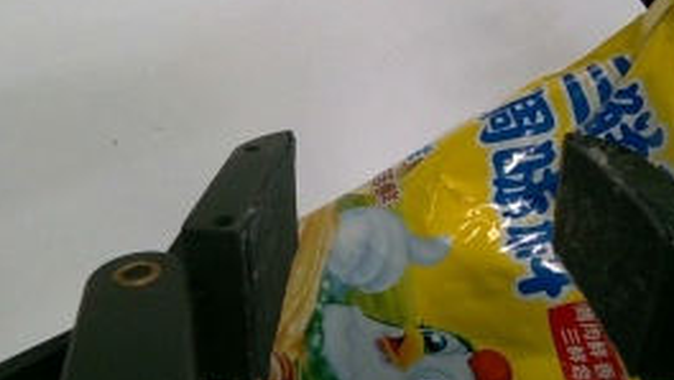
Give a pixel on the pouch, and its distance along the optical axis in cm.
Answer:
(529, 345), 12.5 centimeters
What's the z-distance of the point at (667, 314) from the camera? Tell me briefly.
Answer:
About 7.1 centimeters.
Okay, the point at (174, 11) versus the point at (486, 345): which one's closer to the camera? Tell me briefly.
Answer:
The point at (486, 345), I think.
